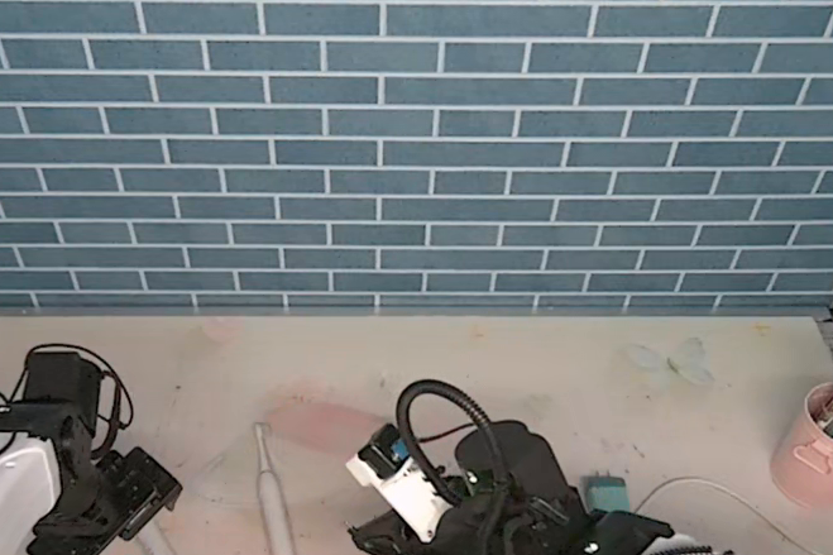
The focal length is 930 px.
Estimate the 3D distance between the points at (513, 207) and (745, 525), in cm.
45.8
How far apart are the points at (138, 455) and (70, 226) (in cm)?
43.1
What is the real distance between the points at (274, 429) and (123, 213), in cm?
32.6
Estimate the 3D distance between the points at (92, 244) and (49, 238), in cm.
5.3
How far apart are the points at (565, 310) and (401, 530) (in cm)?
61.8
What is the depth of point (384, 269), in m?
1.223
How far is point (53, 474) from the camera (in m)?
0.650
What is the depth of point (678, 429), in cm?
112.7
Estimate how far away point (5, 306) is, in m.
1.258
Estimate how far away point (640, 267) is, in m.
1.222
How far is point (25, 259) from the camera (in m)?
1.209
